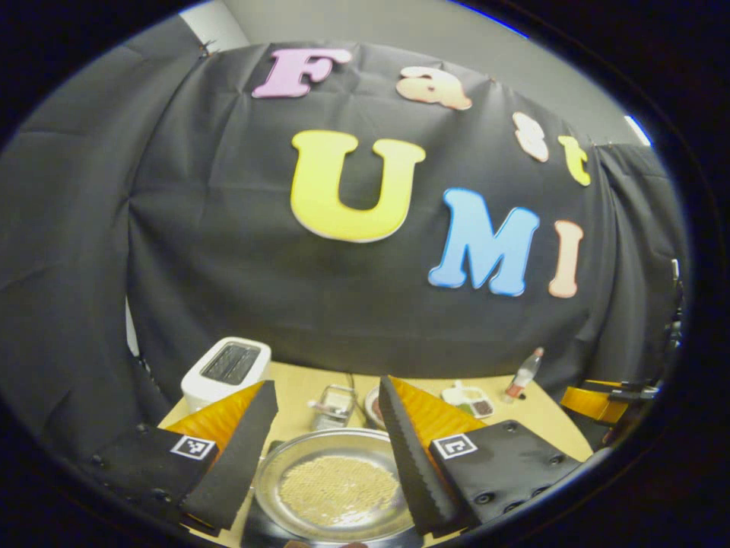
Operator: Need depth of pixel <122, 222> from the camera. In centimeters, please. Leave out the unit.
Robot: 43.9
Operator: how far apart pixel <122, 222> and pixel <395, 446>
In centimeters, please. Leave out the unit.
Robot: 86.4
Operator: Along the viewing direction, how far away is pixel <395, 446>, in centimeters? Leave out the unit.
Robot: 8.2
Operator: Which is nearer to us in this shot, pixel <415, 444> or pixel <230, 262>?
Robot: pixel <415, 444>
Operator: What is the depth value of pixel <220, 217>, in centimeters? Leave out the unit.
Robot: 55.1
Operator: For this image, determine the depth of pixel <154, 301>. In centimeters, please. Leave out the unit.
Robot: 56.2
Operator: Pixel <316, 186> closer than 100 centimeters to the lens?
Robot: yes
